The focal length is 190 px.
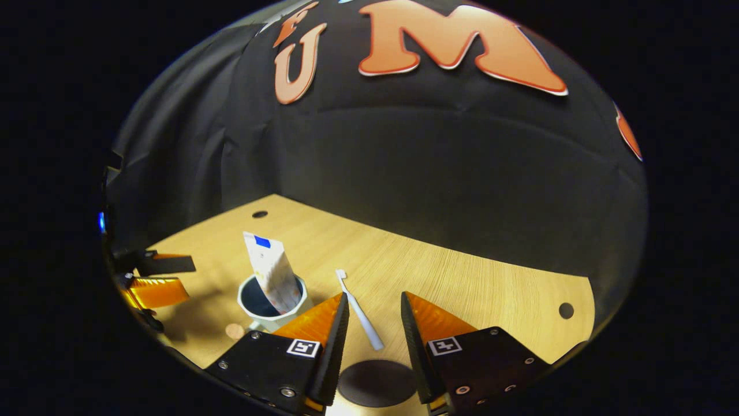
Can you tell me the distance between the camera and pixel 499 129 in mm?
240

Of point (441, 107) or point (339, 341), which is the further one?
point (441, 107)

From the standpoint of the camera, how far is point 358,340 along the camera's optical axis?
0.22 metres

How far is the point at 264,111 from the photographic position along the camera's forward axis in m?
0.53

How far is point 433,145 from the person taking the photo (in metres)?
0.34

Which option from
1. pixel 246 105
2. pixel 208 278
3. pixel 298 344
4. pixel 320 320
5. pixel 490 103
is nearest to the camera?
pixel 298 344

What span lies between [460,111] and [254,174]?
74.2 centimetres

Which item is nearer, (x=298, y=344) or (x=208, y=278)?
(x=298, y=344)

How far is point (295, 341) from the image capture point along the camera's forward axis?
7.2 centimetres

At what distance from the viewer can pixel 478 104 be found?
23.4 cm

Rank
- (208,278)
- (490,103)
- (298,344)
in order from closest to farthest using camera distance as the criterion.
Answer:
(298,344)
(490,103)
(208,278)

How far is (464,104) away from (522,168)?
172 millimetres

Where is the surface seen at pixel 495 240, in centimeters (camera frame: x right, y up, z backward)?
(28.8, -3.6, -35.5)

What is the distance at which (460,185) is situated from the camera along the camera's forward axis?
1.153 ft

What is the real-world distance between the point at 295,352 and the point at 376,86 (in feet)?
1.64

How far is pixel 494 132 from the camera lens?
0.821ft

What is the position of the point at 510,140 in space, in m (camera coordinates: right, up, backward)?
(0.263, 0.177, -0.238)

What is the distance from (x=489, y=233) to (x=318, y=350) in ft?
1.36

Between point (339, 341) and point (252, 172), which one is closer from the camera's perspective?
point (339, 341)

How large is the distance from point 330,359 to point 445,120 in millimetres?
415

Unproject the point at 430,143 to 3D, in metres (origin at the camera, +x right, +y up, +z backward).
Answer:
(0.130, 0.191, -0.339)

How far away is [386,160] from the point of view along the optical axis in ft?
1.38

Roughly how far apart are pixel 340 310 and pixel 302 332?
0.118 feet
